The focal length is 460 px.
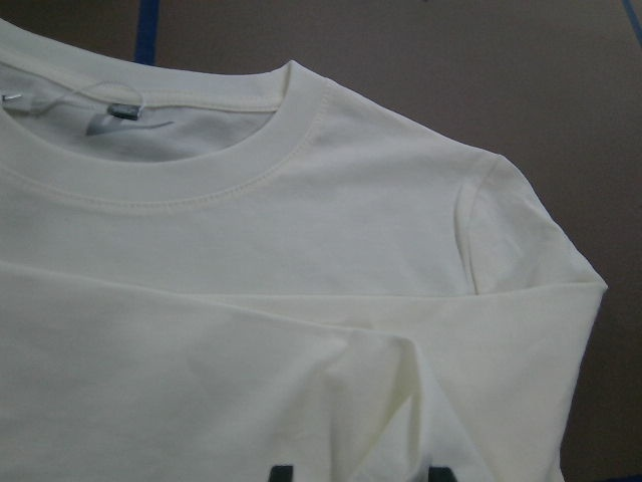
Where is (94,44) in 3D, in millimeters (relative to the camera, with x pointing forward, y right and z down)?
(244, -120, -103)

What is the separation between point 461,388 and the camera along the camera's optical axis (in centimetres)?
22.6

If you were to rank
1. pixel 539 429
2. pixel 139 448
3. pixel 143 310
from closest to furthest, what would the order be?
pixel 139 448 < pixel 143 310 < pixel 539 429

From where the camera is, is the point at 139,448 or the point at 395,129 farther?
the point at 395,129

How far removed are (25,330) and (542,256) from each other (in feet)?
0.867

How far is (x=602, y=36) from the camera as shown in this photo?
389mm

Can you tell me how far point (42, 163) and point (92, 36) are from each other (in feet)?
0.266

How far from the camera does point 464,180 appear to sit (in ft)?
0.921

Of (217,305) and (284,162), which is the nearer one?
(217,305)

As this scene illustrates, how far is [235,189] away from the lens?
23.3 cm

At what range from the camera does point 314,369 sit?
0.209 meters

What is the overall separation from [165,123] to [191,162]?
0.025 meters

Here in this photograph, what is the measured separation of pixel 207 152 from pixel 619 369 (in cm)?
25.5

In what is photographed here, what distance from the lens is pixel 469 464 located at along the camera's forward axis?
7.11 inches

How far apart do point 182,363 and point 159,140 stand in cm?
11.0

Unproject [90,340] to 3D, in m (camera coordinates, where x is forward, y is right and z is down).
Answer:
(0.187, -0.093, 0.041)

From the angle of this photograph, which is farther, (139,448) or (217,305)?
(217,305)

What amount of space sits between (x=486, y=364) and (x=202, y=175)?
172 mm

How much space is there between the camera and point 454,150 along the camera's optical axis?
28.7 centimetres

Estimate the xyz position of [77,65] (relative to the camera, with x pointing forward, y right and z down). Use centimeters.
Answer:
(23.5, -12.4, -8.8)

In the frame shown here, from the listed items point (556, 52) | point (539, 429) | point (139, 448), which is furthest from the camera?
point (556, 52)

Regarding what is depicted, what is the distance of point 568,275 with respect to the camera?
0.869ft

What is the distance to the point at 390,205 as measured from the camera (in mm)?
258
